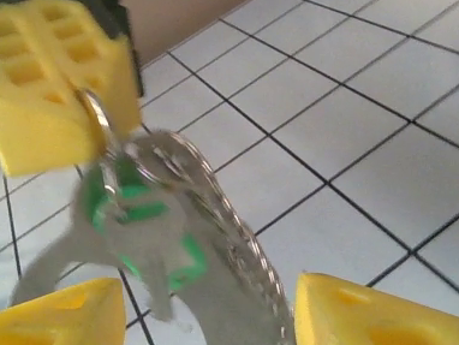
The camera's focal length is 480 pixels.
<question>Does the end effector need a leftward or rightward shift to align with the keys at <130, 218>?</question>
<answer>It's left for the keys at <130, 218>.</answer>
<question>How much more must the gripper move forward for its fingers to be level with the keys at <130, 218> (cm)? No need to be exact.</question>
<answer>4 cm along the approach axis.</answer>
